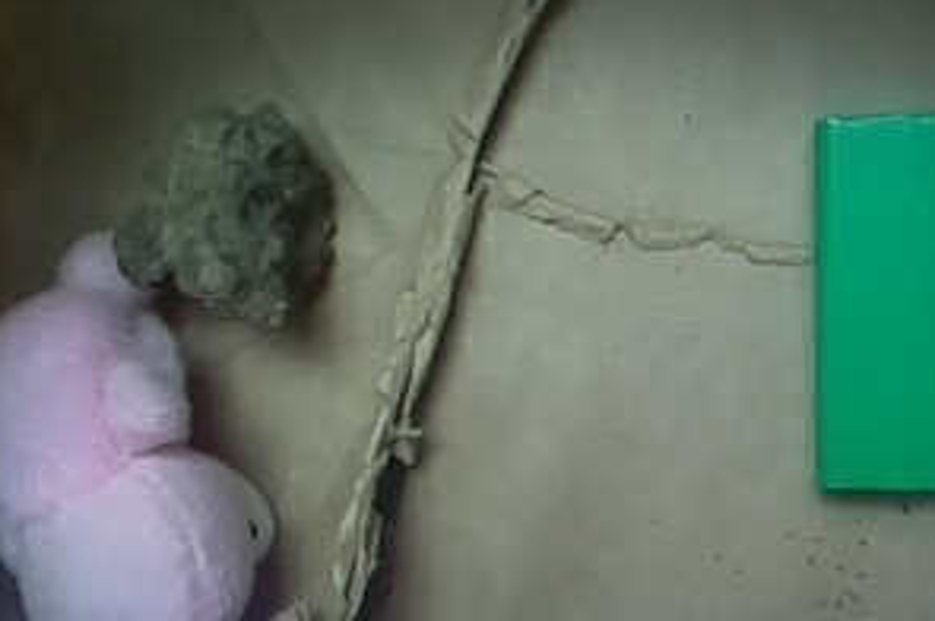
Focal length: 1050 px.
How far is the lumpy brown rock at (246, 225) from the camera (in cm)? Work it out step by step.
Real size ~ 3.1 cm
Edge pixels: (158, 159), (315, 277)
Size in pixels = sqrt((315 - 158)**2 + (277 - 159)**2) = 196 px
Distance from the camera = focal length * real size / size in pixels = 1050 * 3.1 / 196 = 16.6 cm
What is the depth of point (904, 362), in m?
0.165
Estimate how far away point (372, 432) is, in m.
0.180
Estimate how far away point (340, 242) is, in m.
0.183
